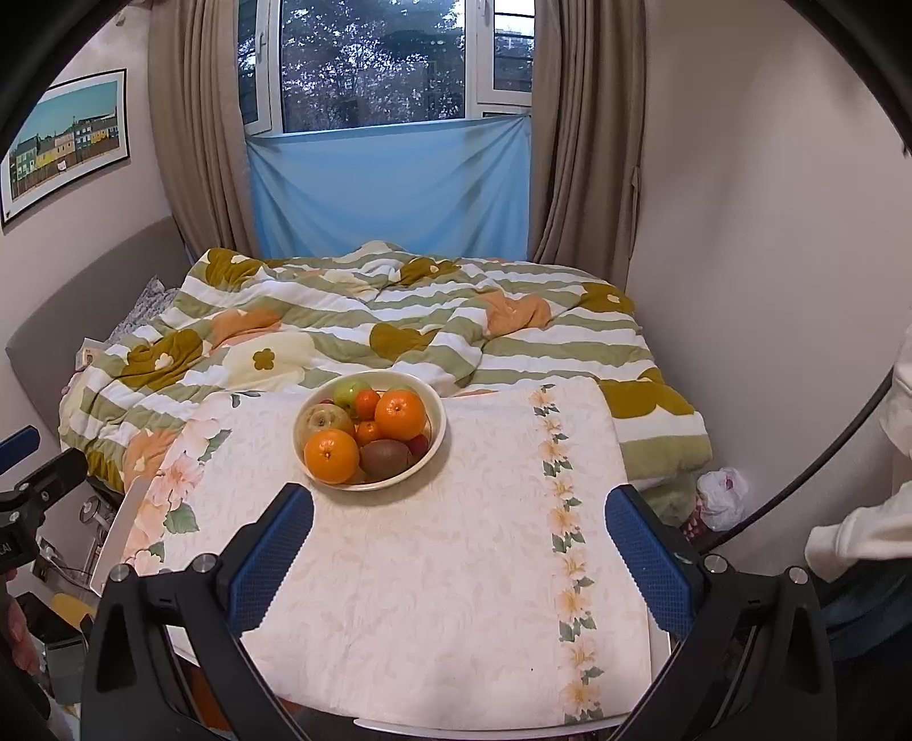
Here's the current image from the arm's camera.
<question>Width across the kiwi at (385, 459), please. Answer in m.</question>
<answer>0.055 m</answer>
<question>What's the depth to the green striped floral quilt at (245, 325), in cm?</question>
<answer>92.5 cm</answer>
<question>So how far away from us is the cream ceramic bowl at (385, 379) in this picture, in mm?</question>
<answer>497 mm</answer>
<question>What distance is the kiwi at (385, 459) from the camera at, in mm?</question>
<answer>364 mm</answer>
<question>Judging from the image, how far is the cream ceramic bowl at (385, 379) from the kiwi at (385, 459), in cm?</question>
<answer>16.2 cm</answer>
